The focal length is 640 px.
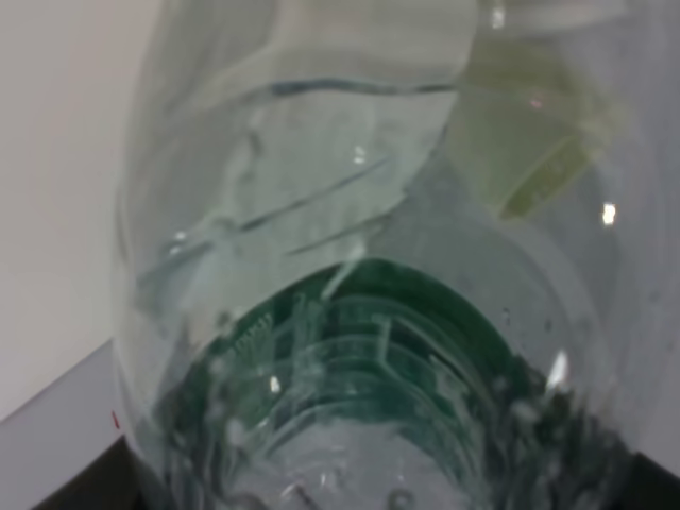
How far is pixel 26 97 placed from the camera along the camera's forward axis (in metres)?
0.205

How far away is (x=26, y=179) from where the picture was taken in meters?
0.238

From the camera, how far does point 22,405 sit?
403 millimetres

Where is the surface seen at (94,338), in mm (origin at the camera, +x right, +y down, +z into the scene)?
(-147, 48, 388)

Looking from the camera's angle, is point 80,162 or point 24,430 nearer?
point 80,162

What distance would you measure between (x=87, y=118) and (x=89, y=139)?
1.2cm

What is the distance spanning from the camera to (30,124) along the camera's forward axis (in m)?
0.216

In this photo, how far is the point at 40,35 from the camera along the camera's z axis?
0.628 ft

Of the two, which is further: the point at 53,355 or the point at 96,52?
the point at 53,355

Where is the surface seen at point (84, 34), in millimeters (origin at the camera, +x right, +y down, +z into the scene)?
(-79, -70, 202)

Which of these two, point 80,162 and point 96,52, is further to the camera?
point 80,162

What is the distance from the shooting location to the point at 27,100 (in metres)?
0.207

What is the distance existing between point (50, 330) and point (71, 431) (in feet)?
0.313

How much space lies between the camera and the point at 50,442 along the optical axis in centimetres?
40.6

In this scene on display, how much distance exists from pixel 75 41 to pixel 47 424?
28.9cm

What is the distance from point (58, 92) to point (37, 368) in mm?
213

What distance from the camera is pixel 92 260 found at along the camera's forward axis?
318 millimetres
